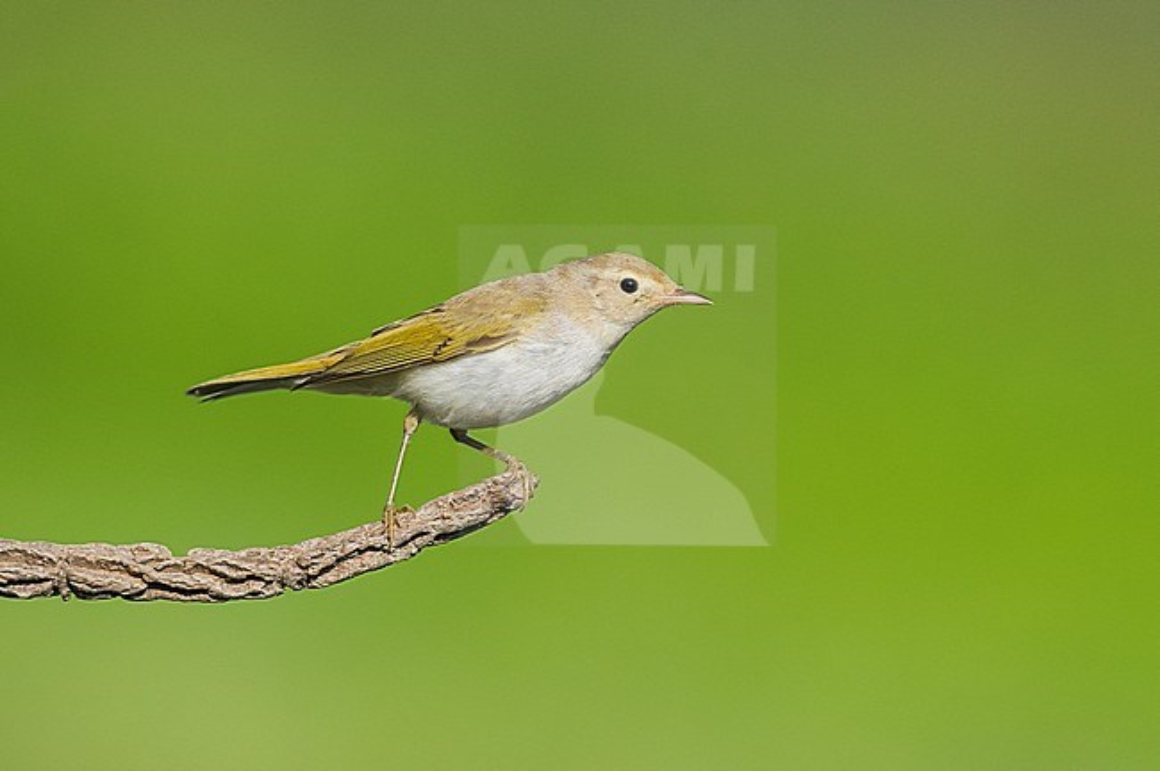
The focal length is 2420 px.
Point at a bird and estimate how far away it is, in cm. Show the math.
Position in the image: (482, 352)
Edge pixels: (190, 395), (704, 295)
Size in pixels = sqrt((704 - 190)**2 + (395 - 295)**2) = 524 px
Real size ~ 11.3 cm
Distance from the camera = focal length * real size / size in pixels = 2420 * 11.3 / 524 = 52.2 cm
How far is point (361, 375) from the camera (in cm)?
51.8
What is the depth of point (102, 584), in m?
0.490
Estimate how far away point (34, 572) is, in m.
0.490
